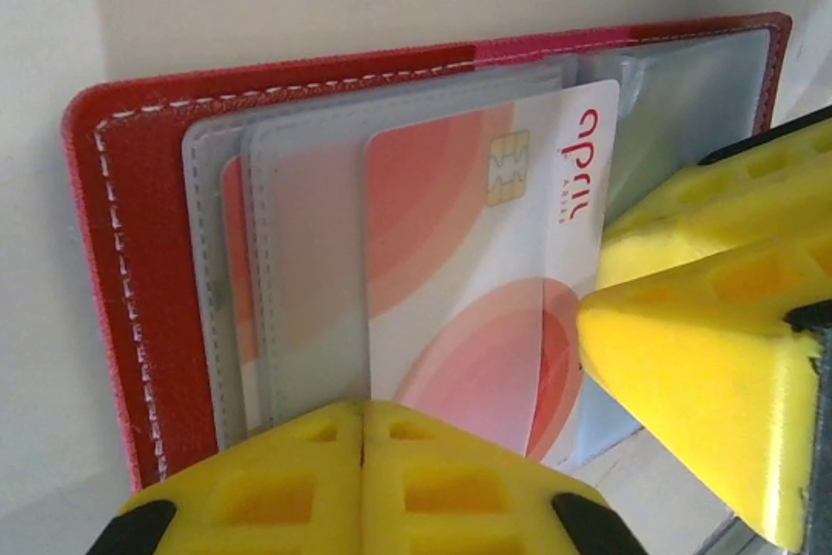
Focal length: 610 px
> What's the depth of the red cover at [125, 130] in this frame, in centimetres?
6.7 centimeters or so.
> Is it a move to the right to line the TCP up with the red cover?
No
